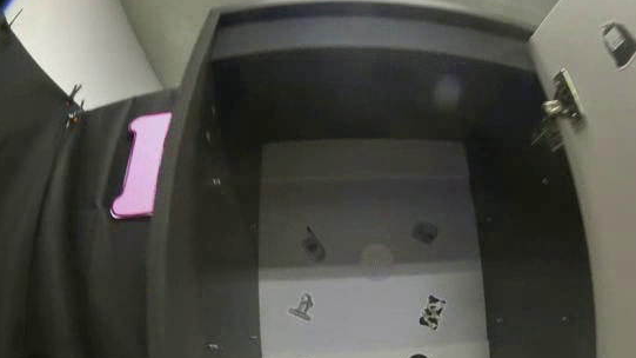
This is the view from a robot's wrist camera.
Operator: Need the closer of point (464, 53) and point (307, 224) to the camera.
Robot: point (464, 53)
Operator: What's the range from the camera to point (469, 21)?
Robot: 0.363 m
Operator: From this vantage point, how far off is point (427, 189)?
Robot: 0.576 m
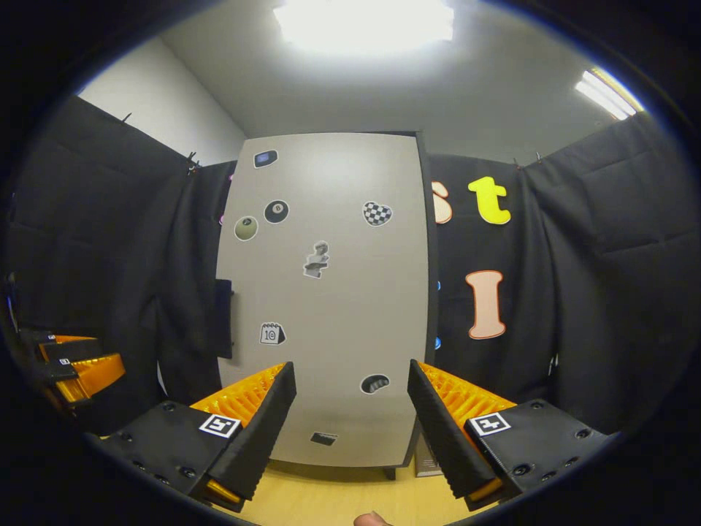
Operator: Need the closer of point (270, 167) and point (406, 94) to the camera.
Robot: point (270, 167)
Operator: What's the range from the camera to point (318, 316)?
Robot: 0.335 m
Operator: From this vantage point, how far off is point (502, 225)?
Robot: 0.915 m
